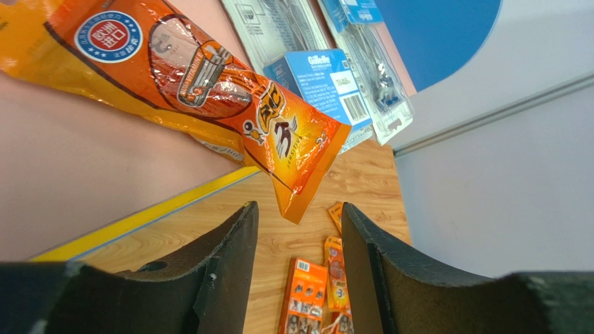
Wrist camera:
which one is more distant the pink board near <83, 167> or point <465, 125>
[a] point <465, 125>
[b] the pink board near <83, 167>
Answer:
a
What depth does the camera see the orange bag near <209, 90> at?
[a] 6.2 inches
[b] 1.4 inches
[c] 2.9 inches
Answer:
a
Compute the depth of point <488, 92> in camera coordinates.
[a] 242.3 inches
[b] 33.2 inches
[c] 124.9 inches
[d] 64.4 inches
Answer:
b
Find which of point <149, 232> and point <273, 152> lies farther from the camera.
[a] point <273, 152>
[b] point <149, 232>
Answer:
b
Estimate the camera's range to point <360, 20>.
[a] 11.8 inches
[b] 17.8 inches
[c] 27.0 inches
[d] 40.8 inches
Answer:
a
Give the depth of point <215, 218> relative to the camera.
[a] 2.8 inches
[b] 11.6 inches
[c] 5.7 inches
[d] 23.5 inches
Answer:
d
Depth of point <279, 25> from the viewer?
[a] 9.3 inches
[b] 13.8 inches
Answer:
a
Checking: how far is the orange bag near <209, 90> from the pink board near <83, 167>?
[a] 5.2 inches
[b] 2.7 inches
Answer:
b
